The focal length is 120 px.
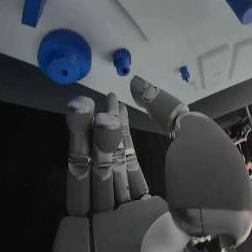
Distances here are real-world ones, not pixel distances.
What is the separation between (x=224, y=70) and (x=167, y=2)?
0.17 m

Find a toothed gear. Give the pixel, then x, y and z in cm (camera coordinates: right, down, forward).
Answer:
(64,54), at (-6.2, -5.5, 10.1)

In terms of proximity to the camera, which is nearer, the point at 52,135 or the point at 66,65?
the point at 66,65

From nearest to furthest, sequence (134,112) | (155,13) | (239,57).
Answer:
(155,13), (239,57), (134,112)

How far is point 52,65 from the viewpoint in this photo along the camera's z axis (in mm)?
104

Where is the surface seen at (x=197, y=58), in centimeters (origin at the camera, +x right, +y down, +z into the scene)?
(10.5, -8.5, 14.3)

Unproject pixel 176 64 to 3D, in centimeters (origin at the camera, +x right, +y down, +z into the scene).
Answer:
(7.4, -7.7, 15.6)

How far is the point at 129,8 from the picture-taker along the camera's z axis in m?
0.08

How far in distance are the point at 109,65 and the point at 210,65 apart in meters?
0.16

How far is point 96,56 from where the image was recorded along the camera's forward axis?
133 mm

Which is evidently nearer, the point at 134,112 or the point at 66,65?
the point at 66,65

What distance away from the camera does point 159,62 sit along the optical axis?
6.00 inches

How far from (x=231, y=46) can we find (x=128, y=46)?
156 millimetres

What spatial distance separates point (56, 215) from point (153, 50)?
1.792 feet

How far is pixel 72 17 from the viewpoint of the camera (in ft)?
0.28

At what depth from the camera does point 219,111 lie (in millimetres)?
449

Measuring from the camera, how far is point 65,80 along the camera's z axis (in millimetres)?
127

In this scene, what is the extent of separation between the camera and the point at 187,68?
0.538ft
